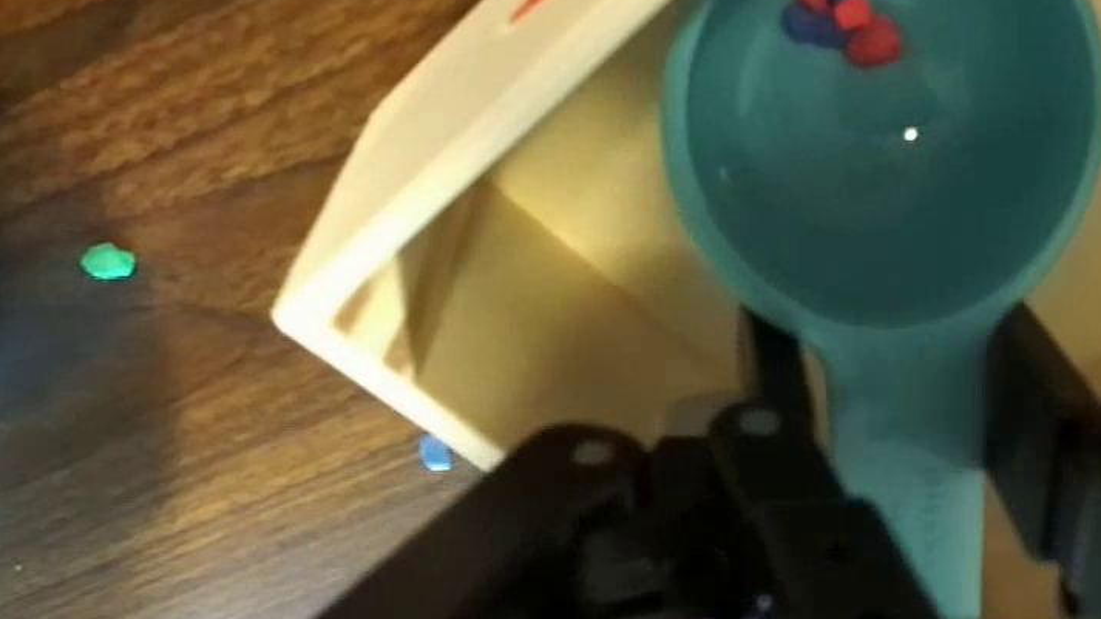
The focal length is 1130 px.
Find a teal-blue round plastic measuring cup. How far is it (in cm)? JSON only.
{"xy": [882, 189], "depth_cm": 16.7}
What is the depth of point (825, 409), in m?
0.151
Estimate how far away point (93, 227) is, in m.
0.199
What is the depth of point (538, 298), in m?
0.179
